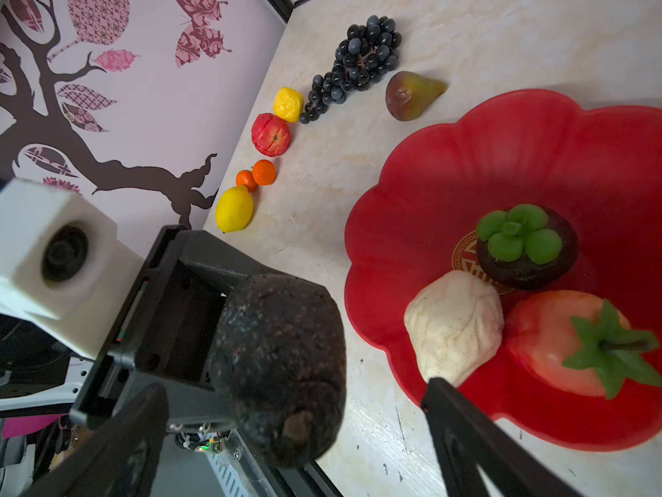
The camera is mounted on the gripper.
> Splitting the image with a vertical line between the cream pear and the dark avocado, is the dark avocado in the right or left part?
left
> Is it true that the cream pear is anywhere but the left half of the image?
yes
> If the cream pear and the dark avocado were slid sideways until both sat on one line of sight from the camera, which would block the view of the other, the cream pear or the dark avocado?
the dark avocado
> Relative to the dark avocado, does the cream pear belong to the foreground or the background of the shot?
the background
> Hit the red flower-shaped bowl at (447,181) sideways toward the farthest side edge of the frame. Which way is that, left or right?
left
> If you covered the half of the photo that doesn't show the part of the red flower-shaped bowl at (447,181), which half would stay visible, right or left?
right
